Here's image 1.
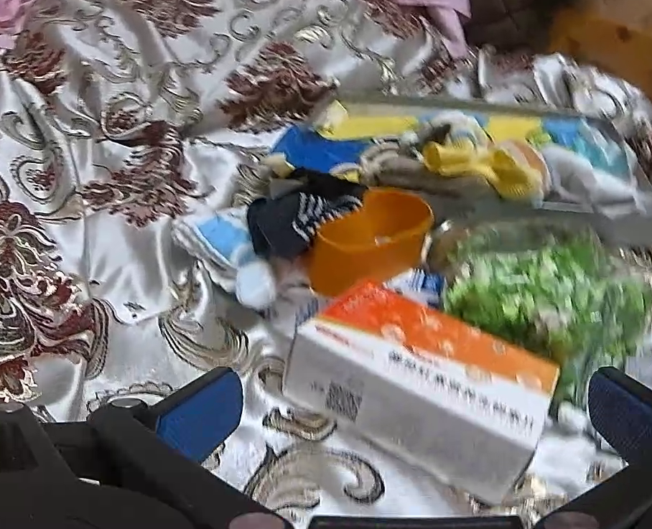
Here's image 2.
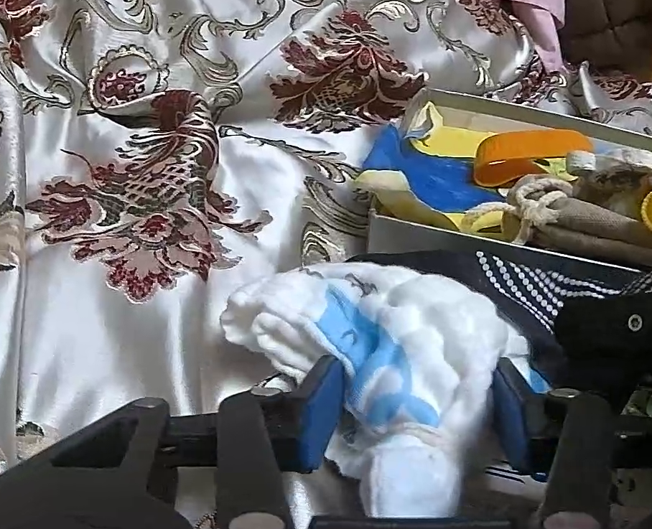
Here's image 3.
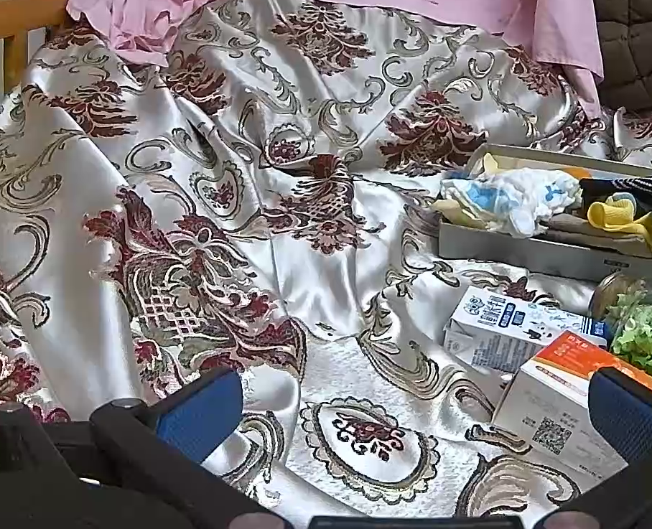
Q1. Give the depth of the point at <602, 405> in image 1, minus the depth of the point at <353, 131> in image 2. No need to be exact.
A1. -31 centimetres

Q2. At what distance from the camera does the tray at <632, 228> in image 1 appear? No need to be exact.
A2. 40 centimetres

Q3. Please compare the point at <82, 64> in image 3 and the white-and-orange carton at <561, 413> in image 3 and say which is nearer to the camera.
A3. the white-and-orange carton at <561, 413> in image 3

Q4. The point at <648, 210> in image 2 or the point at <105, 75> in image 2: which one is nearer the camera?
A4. the point at <648, 210> in image 2

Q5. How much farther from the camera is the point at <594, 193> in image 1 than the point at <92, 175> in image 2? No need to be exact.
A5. 13 centimetres

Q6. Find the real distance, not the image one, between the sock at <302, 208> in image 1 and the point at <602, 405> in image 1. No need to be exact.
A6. 22 centimetres

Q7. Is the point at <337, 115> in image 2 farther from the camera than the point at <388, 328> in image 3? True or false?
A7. true

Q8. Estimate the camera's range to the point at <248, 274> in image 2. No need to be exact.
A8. 23 centimetres

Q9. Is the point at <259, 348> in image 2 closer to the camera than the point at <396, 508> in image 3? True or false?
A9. true

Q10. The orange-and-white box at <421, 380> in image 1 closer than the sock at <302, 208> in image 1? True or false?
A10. true

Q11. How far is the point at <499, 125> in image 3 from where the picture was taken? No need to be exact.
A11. 72 centimetres

